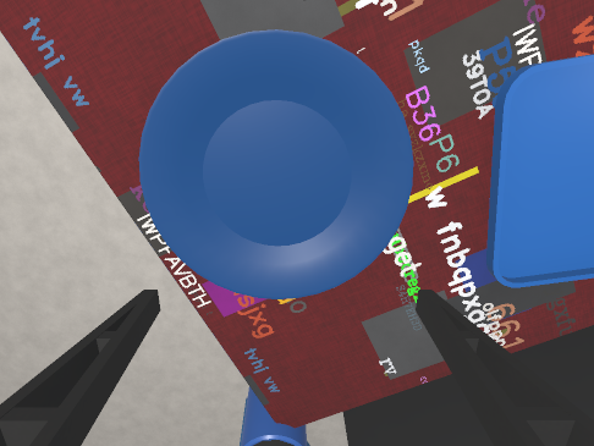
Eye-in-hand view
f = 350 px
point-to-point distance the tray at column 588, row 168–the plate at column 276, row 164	29 cm.
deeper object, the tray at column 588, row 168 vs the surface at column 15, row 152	The surface at column 15, row 152.
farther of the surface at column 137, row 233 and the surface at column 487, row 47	The surface at column 137, row 233.
